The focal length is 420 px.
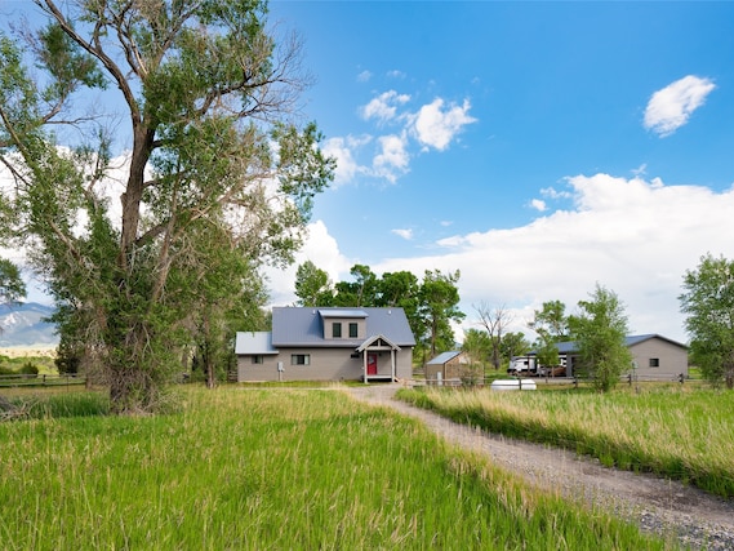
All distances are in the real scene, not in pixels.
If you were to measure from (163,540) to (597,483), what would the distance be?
6778 millimetres

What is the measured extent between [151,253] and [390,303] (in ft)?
159

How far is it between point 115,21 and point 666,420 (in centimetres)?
2048

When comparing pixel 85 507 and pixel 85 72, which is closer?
pixel 85 507

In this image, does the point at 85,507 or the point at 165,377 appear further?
the point at 165,377

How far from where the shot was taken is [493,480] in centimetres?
570

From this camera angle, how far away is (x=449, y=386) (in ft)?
96.6

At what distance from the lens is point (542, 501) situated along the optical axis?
484cm

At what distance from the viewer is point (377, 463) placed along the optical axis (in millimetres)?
6401

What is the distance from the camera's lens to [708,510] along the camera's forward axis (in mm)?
6068

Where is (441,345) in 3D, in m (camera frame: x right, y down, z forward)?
(10.32, 9.70, 58.99)

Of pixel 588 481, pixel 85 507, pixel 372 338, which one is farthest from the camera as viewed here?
pixel 372 338

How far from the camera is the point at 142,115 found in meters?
14.3

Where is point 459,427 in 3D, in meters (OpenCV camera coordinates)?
(2.76, 4.55, 12.70)

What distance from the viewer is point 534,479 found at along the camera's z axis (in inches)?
257

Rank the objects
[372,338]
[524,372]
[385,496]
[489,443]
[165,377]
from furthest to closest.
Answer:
1. [524,372]
2. [372,338]
3. [165,377]
4. [489,443]
5. [385,496]

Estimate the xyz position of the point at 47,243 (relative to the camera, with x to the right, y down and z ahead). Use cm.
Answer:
(-959, -96, 1223)

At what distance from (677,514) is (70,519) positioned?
7231 mm

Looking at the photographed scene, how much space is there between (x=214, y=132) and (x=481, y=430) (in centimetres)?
1198

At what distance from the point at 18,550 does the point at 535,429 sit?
10.9 metres

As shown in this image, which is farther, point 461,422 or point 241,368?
point 241,368

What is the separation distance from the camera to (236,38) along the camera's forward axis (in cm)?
1298

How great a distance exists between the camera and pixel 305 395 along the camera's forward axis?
21.4 meters
